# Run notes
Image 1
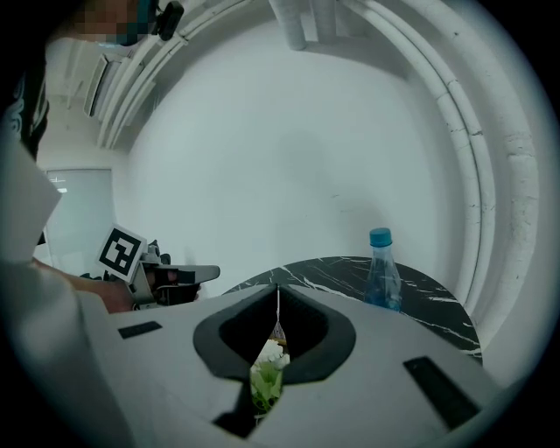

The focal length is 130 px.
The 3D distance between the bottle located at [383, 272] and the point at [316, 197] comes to 493 mm.
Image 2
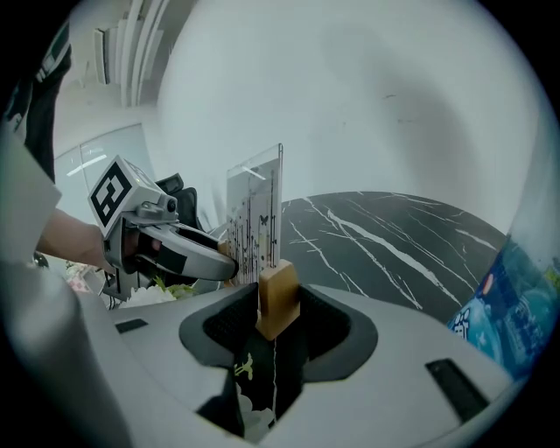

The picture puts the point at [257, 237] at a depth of 97 mm.
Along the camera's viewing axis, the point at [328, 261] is 177 mm out.
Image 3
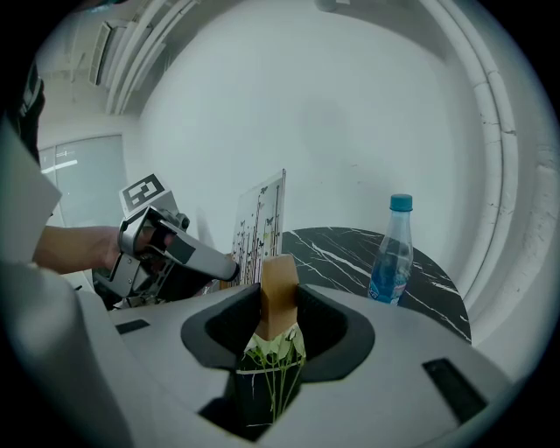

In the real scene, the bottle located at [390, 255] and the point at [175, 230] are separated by 278 mm, point to point.
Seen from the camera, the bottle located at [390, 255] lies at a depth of 159 mm.
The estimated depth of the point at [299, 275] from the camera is 367 mm.
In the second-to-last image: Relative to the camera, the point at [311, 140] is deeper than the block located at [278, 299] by 329 mm.
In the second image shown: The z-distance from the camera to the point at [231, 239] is 140 mm.
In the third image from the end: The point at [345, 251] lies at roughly 593 mm from the camera.
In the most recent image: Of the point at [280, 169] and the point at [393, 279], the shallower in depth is the point at [393, 279].
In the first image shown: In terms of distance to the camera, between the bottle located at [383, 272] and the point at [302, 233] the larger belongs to the point at [302, 233].
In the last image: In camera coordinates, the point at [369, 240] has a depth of 447 mm.
